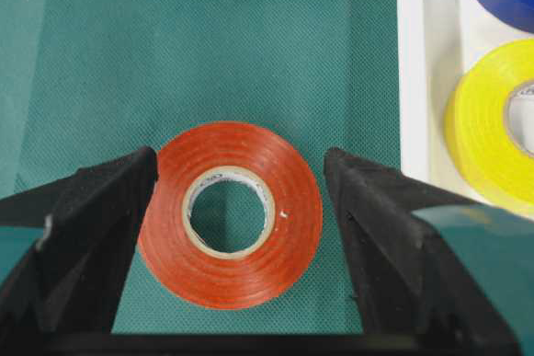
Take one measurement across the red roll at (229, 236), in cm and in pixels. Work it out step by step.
True span ≈ 7.3 cm
Endpoints: (213, 307), (255, 126)
Span in the image = √((255 − 213)² + (307 − 126)²) = 186 px
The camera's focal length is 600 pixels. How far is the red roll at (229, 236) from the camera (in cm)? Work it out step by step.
Depth = focal length × true span / span in the image = 600 × 7.3 / 186 = 23.5 cm
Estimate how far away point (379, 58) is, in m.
0.273
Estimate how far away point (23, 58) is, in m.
0.265
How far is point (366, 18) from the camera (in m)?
0.278
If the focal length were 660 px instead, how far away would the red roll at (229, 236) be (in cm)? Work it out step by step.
Depth = focal length × true span / span in the image = 660 × 7.3 / 186 = 25.9 cm
